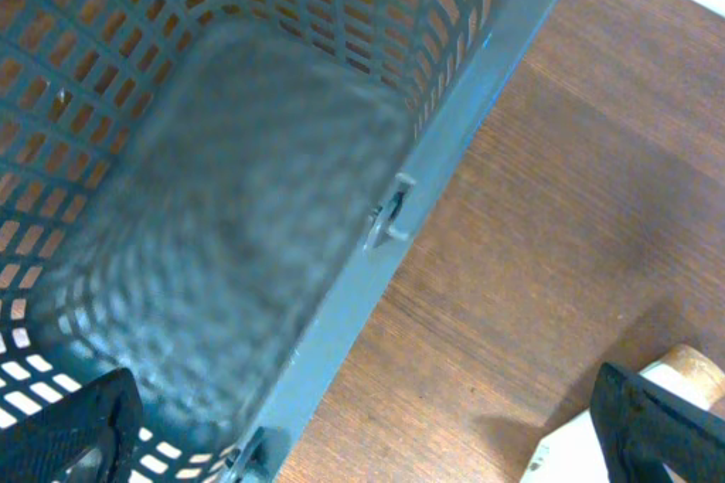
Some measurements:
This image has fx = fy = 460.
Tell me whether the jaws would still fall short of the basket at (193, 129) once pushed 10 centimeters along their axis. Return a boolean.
True
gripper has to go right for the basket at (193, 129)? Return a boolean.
False
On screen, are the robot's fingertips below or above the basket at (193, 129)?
Below
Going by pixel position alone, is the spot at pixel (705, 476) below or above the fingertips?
Below
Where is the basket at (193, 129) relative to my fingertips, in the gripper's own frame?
Left: 16.5 centimeters, down: 3.2 centimeters, forward: 35.1 centimeters
